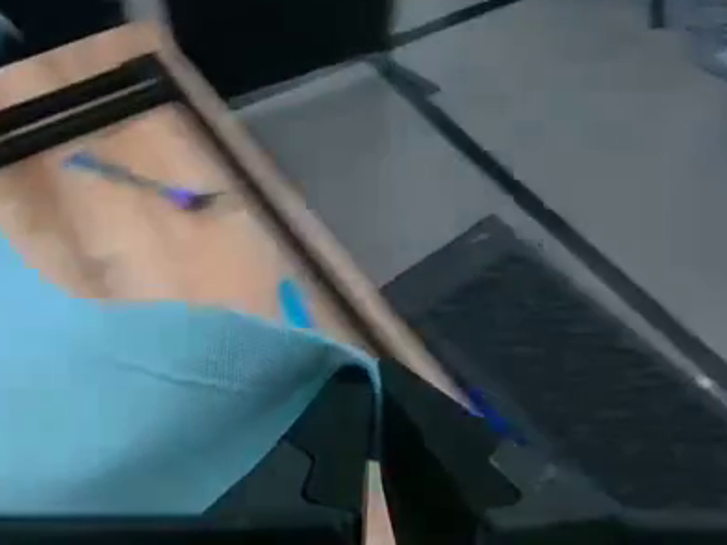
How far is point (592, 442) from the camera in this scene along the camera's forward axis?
0.76 metres

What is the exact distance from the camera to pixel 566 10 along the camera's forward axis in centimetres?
240.3

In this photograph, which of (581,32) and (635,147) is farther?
(581,32)

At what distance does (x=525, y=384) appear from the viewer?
79.8cm

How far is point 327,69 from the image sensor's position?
2.12m

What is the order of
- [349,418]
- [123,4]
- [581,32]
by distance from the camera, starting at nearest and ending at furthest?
[349,418] → [123,4] → [581,32]

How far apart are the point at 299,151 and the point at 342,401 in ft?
6.09

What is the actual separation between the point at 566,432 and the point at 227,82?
142.3 centimetres

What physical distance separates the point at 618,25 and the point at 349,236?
1456mm

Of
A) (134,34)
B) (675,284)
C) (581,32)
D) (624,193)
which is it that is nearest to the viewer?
(134,34)

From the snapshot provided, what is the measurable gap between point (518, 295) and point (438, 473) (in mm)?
837

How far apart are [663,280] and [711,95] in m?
0.87

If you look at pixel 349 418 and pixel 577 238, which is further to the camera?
pixel 577 238

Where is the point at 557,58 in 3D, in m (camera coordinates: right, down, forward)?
(0.683, -0.762, 2.212)

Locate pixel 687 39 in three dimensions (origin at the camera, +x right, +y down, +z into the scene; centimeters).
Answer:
(118.2, -85.5, 231.9)

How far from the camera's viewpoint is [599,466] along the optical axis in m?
0.74

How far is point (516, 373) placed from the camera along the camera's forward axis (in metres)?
0.81

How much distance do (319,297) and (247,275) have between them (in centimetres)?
7.8

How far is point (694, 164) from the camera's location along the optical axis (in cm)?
192.5

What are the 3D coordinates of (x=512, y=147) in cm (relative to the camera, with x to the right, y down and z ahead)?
(45.9, -39.0, 192.7)

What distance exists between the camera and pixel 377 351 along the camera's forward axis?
1.848ft

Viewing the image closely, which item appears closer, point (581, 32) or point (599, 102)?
point (599, 102)

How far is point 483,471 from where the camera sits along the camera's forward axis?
0.07 metres
